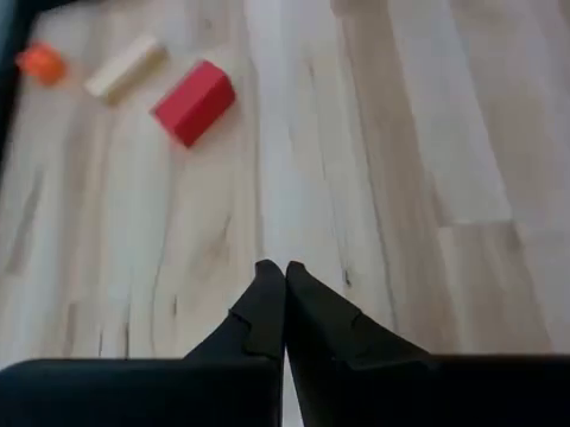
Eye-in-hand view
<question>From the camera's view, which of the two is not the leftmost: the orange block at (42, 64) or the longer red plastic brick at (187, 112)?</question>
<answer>The longer red plastic brick</answer>
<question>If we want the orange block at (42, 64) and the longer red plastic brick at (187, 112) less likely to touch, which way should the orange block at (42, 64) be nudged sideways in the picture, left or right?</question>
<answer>Left</answer>
